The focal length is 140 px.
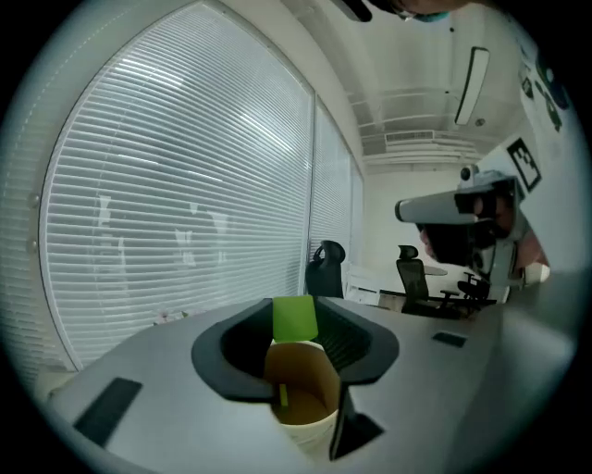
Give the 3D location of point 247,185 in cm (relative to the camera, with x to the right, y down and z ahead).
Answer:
(-18.9, -19.1, 51.2)

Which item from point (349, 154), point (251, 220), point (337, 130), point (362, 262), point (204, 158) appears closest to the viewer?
point (204, 158)

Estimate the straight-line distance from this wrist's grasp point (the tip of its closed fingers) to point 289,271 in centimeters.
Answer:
69.5

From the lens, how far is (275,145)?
0.61 metres

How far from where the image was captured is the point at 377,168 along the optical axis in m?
2.81

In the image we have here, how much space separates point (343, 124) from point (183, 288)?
7.176ft

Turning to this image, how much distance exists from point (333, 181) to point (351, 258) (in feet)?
4.11

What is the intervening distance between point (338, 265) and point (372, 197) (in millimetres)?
2565

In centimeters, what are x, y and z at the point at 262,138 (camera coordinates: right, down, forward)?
(-15.0, -43.0, 54.1)

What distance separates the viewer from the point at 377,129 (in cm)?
220.7

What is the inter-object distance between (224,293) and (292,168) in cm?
68.5

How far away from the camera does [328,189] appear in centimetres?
114.9

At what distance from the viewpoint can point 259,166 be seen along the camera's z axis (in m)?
0.55

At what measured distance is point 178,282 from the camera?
32.4 cm

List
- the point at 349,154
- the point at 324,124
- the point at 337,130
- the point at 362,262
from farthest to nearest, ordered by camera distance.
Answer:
the point at 362,262 > the point at 349,154 > the point at 337,130 > the point at 324,124

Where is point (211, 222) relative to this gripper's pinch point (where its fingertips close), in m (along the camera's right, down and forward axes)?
(-0.280, -0.091, 0.299)

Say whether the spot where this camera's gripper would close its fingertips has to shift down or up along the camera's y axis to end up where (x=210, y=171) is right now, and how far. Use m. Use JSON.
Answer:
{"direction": "up", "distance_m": 0.256}

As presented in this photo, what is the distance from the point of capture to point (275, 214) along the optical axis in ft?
2.13

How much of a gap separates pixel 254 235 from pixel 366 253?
9.314ft

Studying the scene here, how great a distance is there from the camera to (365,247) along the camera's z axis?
2.82 metres

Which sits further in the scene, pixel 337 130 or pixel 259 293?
pixel 337 130

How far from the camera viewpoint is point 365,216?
2.89 m

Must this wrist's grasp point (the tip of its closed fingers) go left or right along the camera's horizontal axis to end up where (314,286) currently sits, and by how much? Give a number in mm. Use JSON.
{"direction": "right", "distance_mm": 102}

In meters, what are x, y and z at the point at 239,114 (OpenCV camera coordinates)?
(-0.226, -0.480, 0.430)

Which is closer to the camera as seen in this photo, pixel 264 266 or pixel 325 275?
pixel 264 266

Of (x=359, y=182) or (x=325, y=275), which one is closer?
(x=325, y=275)

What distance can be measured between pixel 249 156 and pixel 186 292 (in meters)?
0.53
